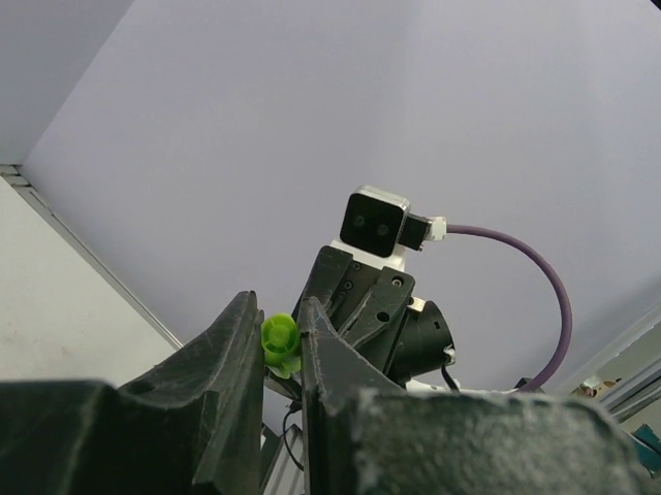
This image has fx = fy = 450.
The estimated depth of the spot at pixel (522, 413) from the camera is 33 mm.
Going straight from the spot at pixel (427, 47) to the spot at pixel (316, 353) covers 740 mm.
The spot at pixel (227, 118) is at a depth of 772 mm.
